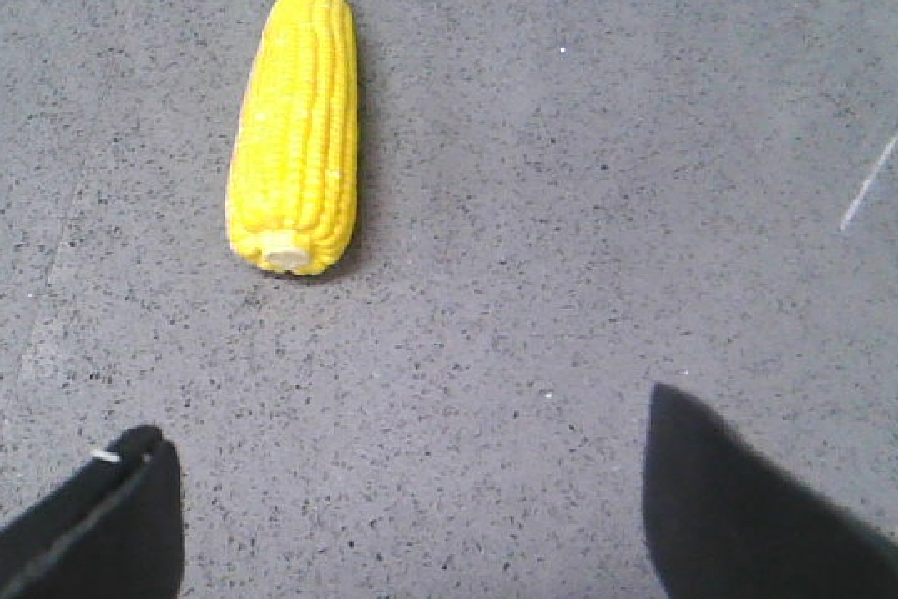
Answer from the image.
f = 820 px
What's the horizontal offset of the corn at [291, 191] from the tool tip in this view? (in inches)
left: 1.8 inches
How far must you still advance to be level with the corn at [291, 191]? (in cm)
20.3 centimeters
